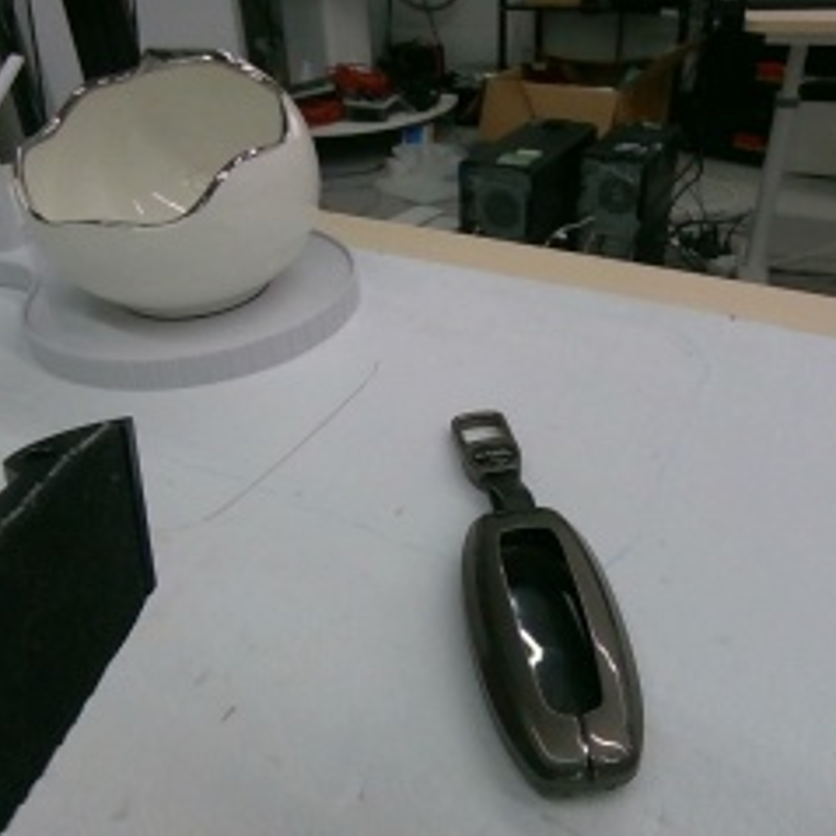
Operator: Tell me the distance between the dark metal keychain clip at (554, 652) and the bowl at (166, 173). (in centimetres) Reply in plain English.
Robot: From the dark metal keychain clip at (554, 652) to the bowl at (166, 173) it is 32.2 cm.
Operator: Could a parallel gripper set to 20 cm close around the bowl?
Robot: yes
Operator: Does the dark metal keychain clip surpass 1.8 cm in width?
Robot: yes
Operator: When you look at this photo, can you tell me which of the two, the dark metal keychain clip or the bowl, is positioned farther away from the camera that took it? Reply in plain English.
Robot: Of the dark metal keychain clip and the bowl, the camera is farther from the bowl.
